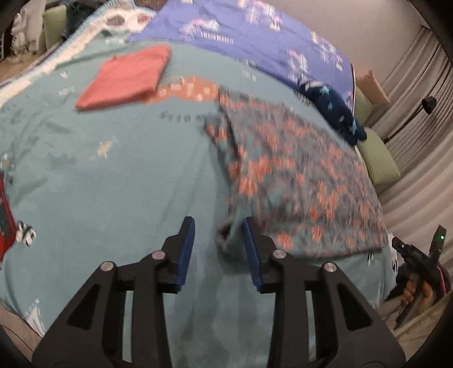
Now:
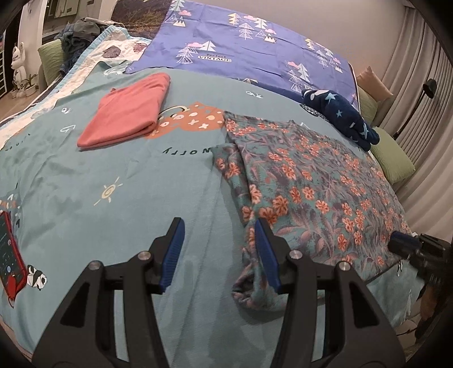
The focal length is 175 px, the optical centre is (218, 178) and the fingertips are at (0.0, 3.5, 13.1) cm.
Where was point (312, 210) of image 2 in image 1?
[292, 179]
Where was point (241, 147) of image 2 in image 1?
[231, 117]
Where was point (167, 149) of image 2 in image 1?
[163, 114]
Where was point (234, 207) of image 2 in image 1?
[221, 167]
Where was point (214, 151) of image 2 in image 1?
[206, 119]
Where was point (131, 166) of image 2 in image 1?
[127, 127]
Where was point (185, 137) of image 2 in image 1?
[180, 105]
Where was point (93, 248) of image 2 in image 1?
[86, 201]
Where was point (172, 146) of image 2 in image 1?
[167, 112]
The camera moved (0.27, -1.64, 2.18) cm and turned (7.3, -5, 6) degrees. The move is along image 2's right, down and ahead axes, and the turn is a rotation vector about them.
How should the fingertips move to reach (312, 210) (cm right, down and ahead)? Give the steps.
Same point in image 1: (292, 179)
Lens distortion: too large to triangulate
Depth by eye ≈ 15.5 cm
Right of the camera ≈ 9.3 cm
Down from the camera ≈ 3.2 cm
Offset = (right, down, depth) − fingertips = (9.3, 3.2, 15.5) − (0.0, 3.5, 13.1) = (9.3, -0.3, 2.4) cm
Between the fingers? no
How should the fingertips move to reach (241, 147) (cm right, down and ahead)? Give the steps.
Same point in image 1: (231, 117)
Lens distortion: small
Corrected for the turn = (231, 117) rotated by (-7.3, 5, -6) degrees = (241, 139)
Disparity in y = 139 − 147 = -8 px, too small to triangulate
Depth by eye ≈ 19.1 cm
Right of the camera = (x − centre x) × depth ÷ focal length = (241 − 218) × 19.1 ÷ 175 = 2.5 cm
Down from the camera = (y − centre y) × depth ÷ focal length = (147 − 178) × 19.1 ÷ 175 = -3.4 cm
Offset = (right, down, depth) − fingertips = (2.5, -3.4, 19.1) − (0.0, 3.5, 13.1) = (2.5, -6.9, 6.0) cm
Between the fingers? no
